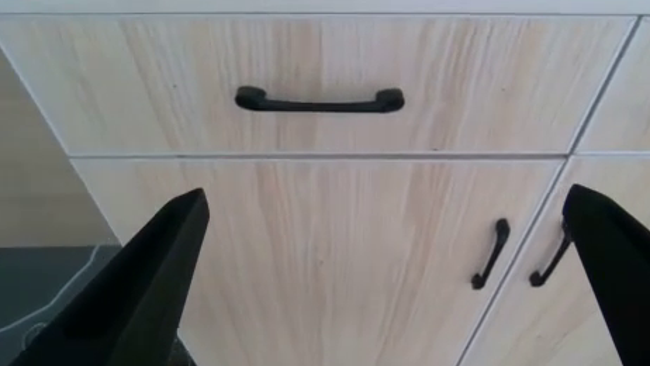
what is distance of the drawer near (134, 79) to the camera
Roughly 35.3 cm from the viewpoint.

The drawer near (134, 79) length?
My estimate is 46.5 cm.

